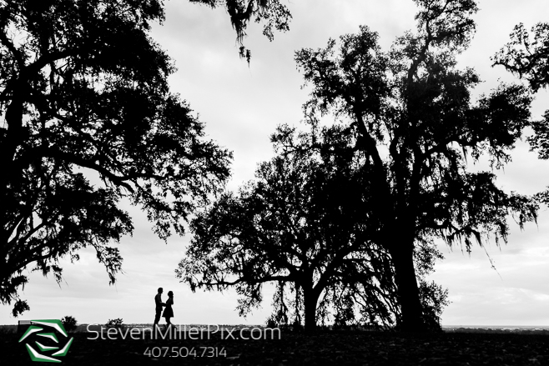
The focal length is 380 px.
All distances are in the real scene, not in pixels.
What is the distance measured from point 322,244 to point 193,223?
7927mm

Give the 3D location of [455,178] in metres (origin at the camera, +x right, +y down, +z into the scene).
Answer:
(7.78, -0.18, 16.39)

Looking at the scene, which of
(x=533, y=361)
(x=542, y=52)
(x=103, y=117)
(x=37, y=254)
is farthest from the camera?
(x=37, y=254)

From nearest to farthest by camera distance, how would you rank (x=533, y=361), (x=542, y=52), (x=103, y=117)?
1. (x=533, y=361)
2. (x=103, y=117)
3. (x=542, y=52)

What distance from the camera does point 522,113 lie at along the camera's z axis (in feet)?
54.1

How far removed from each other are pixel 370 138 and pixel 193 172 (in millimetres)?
8558

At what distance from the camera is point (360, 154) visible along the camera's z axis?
1854 cm

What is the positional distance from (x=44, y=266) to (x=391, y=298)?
17.8 m

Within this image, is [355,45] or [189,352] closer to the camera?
[189,352]

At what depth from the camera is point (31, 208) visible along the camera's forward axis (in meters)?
17.0

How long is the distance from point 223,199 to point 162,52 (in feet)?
32.0

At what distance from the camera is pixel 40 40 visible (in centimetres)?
1341

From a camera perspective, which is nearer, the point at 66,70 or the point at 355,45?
the point at 66,70

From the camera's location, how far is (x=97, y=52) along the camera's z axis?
13.1 meters

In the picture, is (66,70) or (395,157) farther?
(395,157)

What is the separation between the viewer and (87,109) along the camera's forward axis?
13059 mm

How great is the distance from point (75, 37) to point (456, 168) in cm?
1554

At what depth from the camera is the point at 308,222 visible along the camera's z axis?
65.5ft

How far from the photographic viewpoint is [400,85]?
58.4 feet

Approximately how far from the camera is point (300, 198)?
69.1 ft

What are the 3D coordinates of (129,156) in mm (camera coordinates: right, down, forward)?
(-5261, -968, 14021)

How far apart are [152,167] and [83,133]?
2564 mm

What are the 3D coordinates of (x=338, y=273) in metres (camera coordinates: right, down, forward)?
(3.42, 4.87, 20.42)
